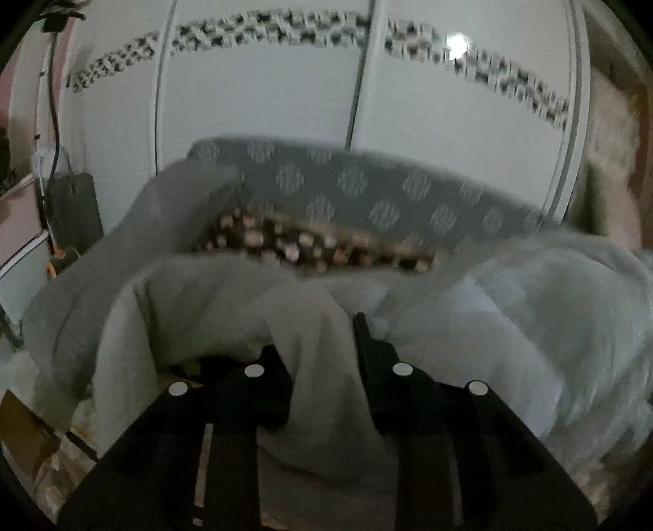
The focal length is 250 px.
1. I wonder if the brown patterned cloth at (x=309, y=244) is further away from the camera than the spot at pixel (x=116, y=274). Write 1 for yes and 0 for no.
1
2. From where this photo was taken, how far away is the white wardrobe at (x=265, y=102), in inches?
31 in
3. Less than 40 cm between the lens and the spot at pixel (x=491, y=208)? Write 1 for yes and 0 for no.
0
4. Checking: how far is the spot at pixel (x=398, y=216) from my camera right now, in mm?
654 mm
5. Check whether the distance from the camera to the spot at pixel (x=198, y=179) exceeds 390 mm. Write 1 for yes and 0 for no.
1
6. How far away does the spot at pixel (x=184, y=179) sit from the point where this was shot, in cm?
52 cm
